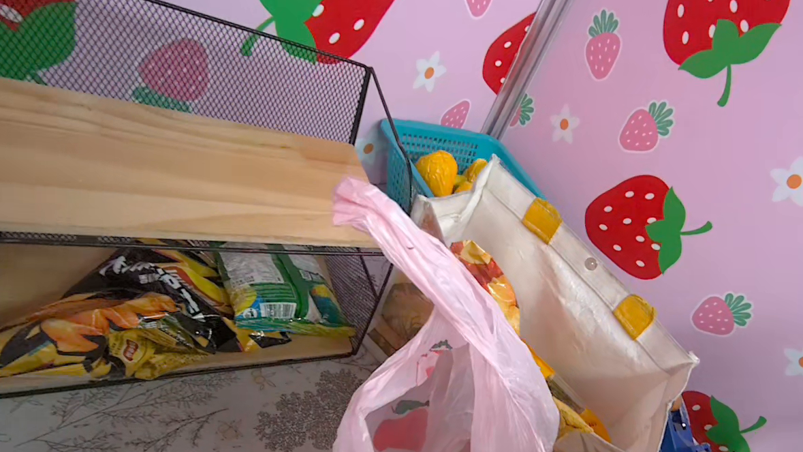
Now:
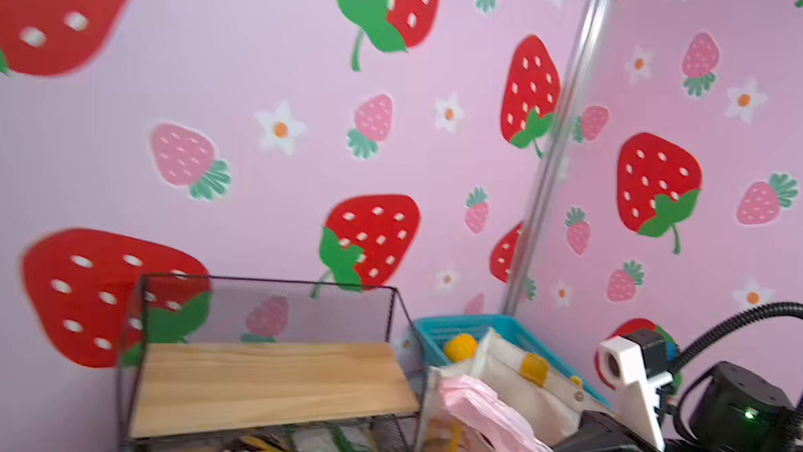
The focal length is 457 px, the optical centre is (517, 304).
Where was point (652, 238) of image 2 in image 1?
[696, 79]
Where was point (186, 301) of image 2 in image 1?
[31, 10]
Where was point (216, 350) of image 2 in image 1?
[91, 106]
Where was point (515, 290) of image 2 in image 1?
[507, 106]
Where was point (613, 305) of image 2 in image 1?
[625, 154]
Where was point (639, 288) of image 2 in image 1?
[662, 139]
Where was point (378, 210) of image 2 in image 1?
out of view
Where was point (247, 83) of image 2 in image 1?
out of view
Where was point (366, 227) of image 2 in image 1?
out of view
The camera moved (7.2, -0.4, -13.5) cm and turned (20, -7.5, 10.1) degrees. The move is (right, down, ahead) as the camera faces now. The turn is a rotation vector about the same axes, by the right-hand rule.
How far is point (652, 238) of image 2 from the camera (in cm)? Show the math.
In image 1: (696, 79)
Lens distortion: small, but non-square pixels can throw off triangulation
Depth ≈ 87.3 cm
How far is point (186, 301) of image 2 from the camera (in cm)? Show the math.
In image 1: (31, 10)
Lens distortion: small, but non-square pixels can throw off triangulation
Depth ≈ 60.6 cm
